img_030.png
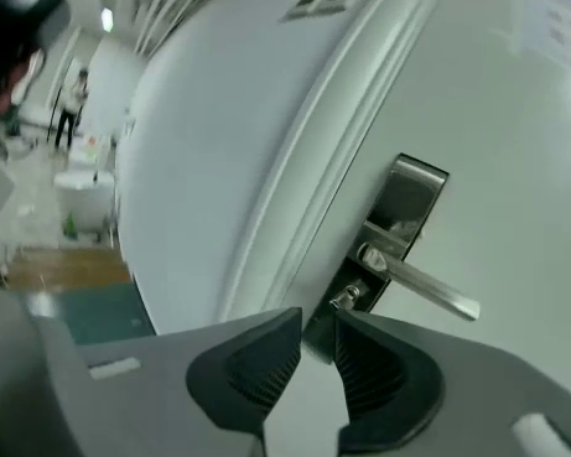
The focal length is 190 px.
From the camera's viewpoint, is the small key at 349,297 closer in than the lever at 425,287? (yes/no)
No

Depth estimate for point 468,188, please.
Approximately 15.5 centimeters.

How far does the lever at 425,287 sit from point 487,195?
Around 14.3 centimeters, point to point.

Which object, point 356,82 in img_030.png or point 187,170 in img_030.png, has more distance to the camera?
Point 187,170 in img_030.png is the more distant one.

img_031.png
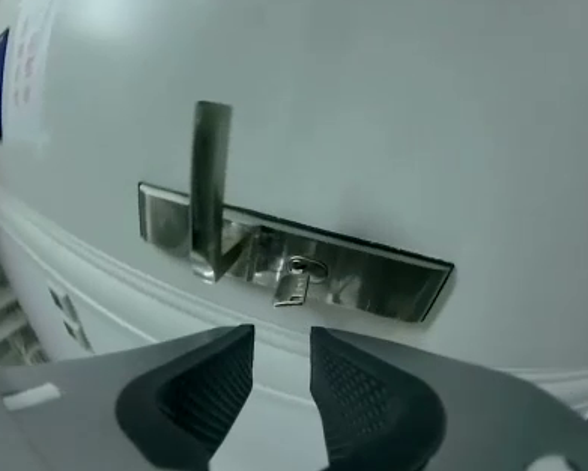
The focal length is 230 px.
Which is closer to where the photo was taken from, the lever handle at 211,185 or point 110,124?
I'd say the lever handle at 211,185.

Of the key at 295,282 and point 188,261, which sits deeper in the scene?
Probably point 188,261.

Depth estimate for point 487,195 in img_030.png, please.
14.0 centimeters.

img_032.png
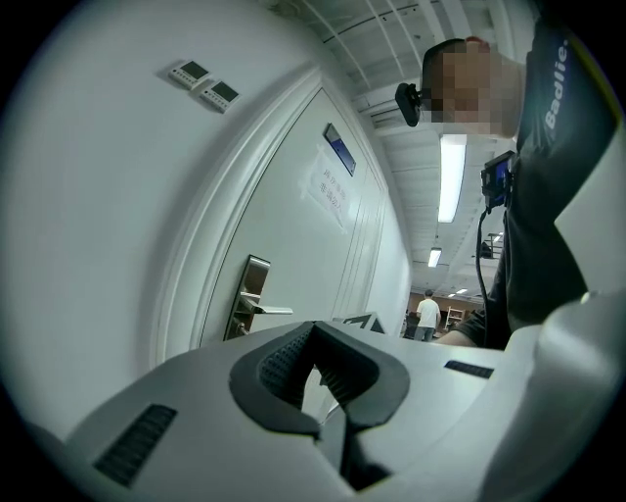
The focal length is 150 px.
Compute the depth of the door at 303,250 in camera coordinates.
Looks like 53.8 centimeters.

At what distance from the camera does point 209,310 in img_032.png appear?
The camera is 30.6 centimeters from point 209,310 in img_032.png.

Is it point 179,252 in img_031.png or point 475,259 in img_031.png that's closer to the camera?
Point 475,259 in img_031.png is nearer the lens.

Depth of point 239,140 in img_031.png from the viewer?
It's about 18.4 centimeters away.

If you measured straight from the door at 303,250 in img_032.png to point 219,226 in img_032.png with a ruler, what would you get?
About 30.0 centimeters, straight-line.

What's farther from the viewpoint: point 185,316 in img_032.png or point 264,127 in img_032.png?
Point 264,127 in img_032.png, it's more distant.

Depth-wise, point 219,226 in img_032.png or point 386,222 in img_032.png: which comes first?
The nearer one is point 219,226 in img_032.png.

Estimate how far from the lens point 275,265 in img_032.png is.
It's about 44.9 centimeters away.

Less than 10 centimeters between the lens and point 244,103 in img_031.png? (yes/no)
No

